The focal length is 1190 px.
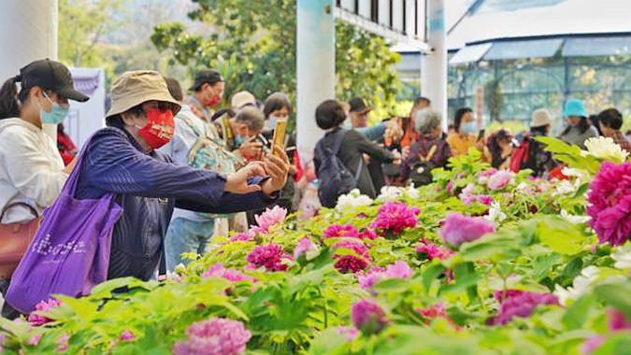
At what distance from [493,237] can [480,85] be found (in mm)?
26748

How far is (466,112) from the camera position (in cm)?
1337

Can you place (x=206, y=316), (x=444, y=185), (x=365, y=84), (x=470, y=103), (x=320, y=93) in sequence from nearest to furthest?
(x=206, y=316), (x=444, y=185), (x=320, y=93), (x=365, y=84), (x=470, y=103)

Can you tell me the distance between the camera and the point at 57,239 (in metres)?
4.05

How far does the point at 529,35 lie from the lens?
1008 inches

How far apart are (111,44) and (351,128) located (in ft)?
191

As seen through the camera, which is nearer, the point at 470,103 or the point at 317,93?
the point at 317,93

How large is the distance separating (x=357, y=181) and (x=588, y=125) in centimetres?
341

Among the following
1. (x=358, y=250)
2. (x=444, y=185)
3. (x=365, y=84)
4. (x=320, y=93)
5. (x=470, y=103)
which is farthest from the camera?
(x=470, y=103)

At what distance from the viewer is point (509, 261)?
2203mm

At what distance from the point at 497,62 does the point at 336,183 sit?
19408 millimetres

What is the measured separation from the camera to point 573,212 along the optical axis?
374 centimetres

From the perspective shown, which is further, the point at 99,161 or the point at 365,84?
the point at 365,84

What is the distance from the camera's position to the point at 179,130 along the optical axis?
663 centimetres

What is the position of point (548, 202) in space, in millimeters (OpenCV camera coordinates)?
(926, 99, 4754)

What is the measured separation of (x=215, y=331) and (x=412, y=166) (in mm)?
8846

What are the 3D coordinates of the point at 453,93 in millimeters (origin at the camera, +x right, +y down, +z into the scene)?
(3380, -2044, 29188)

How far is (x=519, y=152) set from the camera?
12.3 meters

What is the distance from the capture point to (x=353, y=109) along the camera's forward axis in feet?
34.9

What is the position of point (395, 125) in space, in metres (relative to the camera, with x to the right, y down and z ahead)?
(0.75, -0.48, 11.12)

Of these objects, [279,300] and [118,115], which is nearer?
[279,300]

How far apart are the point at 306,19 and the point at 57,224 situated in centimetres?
883

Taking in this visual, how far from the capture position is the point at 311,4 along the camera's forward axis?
12.6m
